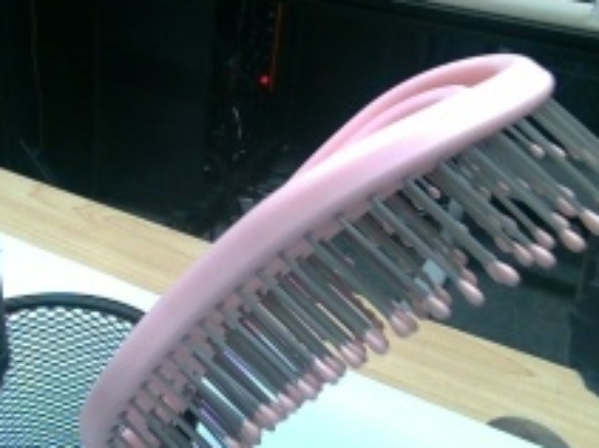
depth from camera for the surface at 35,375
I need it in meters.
0.201

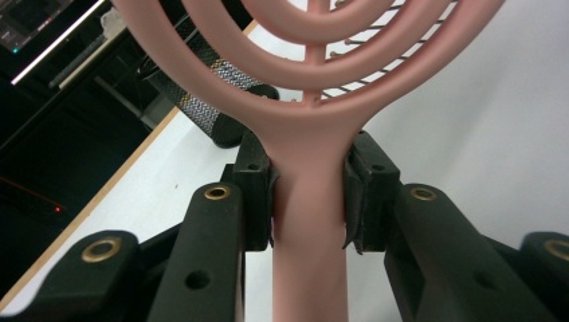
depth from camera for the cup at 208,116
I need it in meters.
0.272

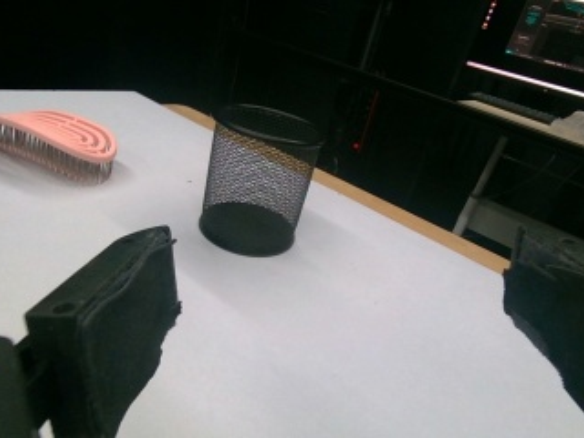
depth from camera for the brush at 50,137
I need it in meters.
0.335

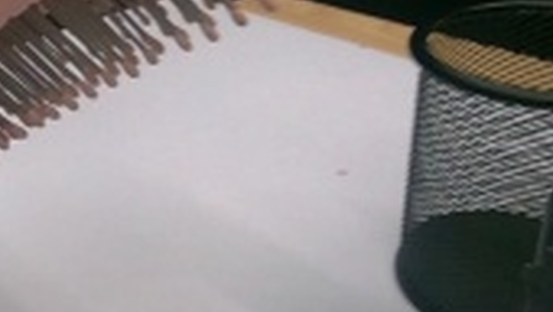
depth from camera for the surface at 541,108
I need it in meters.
0.214

